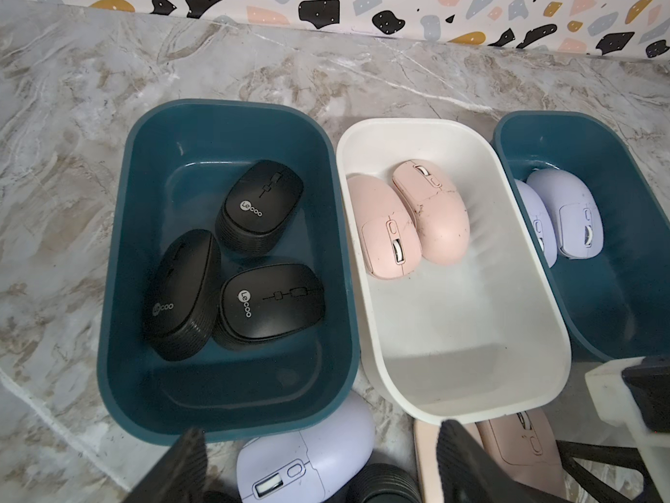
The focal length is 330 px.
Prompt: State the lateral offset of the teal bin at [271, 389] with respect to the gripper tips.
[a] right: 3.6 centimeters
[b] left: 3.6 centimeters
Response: [b] left: 3.6 centimeters

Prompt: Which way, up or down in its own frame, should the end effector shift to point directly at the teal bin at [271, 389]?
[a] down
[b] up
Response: [a] down

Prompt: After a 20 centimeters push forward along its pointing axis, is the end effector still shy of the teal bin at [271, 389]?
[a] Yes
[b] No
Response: [b] No

